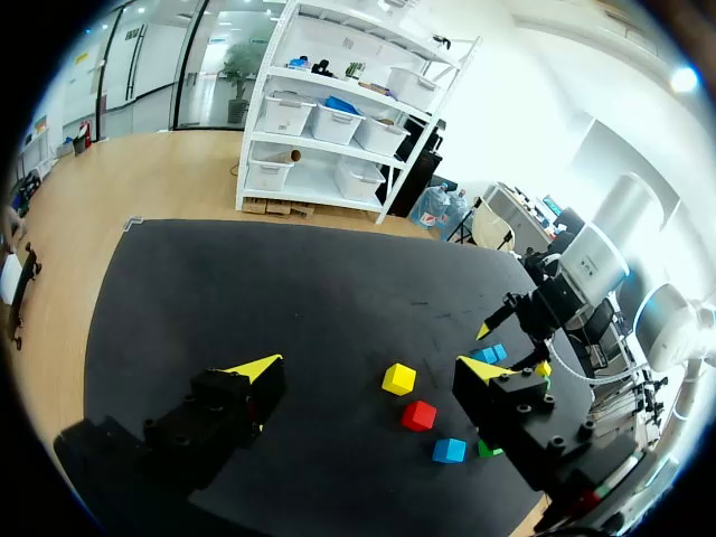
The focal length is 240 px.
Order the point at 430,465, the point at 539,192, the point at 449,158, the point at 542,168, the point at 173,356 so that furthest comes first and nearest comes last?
1. the point at 539,192
2. the point at 542,168
3. the point at 449,158
4. the point at 430,465
5. the point at 173,356

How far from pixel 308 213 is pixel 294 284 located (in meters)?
1.347

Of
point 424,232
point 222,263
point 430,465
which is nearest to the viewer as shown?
point 430,465

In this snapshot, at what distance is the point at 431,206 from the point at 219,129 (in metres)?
2.642

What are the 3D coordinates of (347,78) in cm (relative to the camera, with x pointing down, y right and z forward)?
(-116.7, -12.7, 105.0)

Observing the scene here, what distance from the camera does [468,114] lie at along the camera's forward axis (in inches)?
76.54

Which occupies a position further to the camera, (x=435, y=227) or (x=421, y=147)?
(x=435, y=227)

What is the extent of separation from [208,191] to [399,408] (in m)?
1.792

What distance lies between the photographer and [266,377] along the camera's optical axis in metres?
0.085

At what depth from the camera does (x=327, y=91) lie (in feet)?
4.179

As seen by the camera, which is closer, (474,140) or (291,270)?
(291,270)

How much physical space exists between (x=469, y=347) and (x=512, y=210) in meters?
2.975

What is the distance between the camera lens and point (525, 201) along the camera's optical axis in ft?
7.500

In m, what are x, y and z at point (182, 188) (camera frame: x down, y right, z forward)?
(-0.631, -1.374, 1.257)

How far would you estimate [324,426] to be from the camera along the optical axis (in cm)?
22.0

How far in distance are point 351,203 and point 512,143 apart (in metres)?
2.382

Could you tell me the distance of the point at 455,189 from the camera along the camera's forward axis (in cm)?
250.9

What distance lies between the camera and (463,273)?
555 millimetres

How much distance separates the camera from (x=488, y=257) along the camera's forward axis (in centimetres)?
69.4

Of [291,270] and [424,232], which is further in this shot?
[424,232]

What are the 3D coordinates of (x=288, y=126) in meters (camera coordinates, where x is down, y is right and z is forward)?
(-0.828, -0.454, 1.088)

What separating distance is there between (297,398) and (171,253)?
0.909ft

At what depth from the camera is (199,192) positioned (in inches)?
51.47
